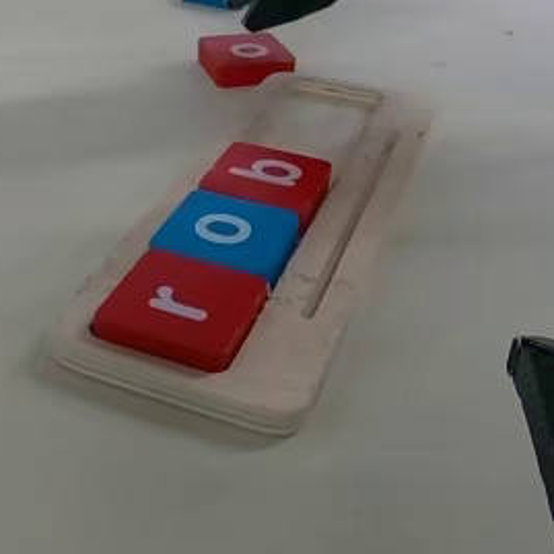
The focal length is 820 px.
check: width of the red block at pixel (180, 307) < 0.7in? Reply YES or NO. NO
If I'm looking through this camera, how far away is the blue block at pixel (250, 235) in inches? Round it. 8in
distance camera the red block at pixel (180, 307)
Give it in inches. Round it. 7in
